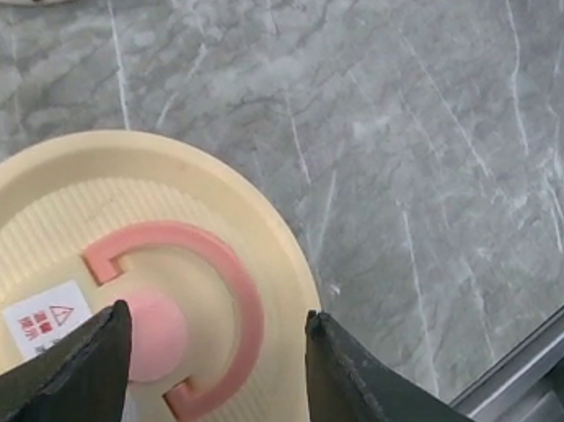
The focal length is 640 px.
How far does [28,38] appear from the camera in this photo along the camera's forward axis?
244 millimetres

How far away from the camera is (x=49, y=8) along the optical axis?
250 millimetres

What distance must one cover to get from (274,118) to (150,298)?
0.439 ft

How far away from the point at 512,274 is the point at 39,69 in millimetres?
242

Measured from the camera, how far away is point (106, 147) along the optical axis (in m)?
0.18

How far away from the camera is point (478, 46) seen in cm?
35.6

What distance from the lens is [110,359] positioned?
0.12m

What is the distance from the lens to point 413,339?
291 mm

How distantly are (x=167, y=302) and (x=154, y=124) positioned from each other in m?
0.10

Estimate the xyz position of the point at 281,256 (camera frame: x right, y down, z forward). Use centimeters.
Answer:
(0.0, 1.4, 20.0)

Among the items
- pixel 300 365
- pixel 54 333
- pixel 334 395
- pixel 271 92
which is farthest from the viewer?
pixel 271 92

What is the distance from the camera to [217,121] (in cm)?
27.3

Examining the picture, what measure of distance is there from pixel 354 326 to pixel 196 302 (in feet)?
0.38

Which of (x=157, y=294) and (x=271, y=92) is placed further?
(x=271, y=92)

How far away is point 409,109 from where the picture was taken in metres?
0.32

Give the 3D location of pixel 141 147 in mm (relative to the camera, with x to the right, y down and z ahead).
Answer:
(-42, -19, 189)

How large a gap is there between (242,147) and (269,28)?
0.06m

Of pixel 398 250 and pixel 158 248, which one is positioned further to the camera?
pixel 398 250

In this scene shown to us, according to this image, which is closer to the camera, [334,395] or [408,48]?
[334,395]

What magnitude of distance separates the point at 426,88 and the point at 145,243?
0.20m

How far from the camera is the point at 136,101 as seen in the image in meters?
0.26

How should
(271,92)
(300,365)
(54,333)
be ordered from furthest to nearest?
(271,92) → (300,365) → (54,333)

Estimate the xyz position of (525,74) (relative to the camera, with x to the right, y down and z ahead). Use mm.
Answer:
(135, -76, 367)
